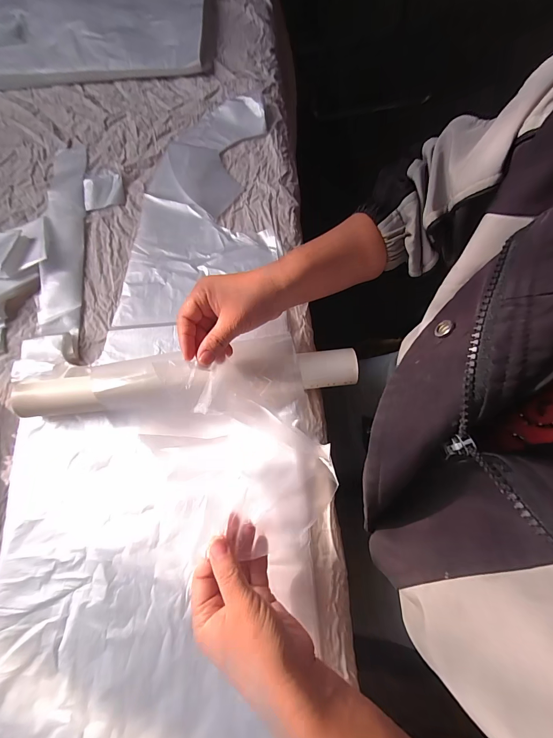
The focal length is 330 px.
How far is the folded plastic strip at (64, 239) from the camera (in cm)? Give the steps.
Edge pixels: (85, 147), (74, 358)
Physical span ≈ 28.6 cm
Span in pixels = √((85 − 74)² + (358 − 147)²) = 211 px
Depth = focal length × physical span ÷ span in pixels = 330 × 28.6 ÷ 211 = 44.7 cm
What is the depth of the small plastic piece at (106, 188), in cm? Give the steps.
Edge pixels: (104, 170), (104, 209)
Physical span ≈ 5.7 cm
Span in pixels = 209 − 170 = 39 px
Depth = focal length × physical span ÷ span in pixels = 330 × 5.7 ÷ 39 = 48.2 cm
